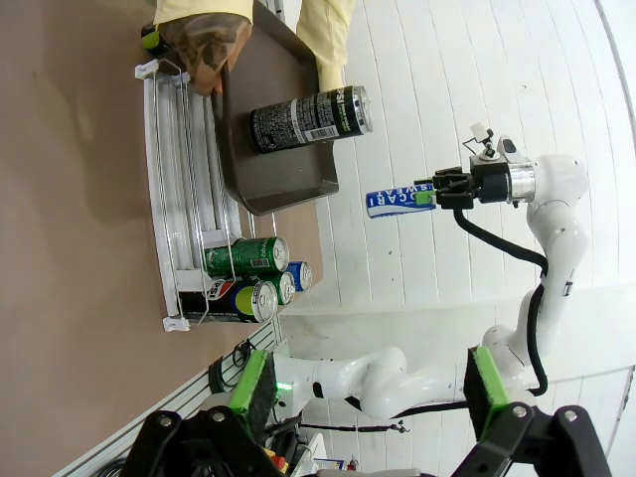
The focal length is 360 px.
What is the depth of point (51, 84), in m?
0.29
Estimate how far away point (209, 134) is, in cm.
58.1
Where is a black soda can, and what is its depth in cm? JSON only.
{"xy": [332, 114], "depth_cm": 40.7}
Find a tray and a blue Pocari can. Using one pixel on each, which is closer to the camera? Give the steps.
Tray: pixel (274, 70), depth ~ 51.2 cm
Blue Pocari can: pixel (398, 201), depth ~ 65.2 cm
Compare the depths: 51.2 < 65.2
Closer: tray
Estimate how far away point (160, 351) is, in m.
0.45
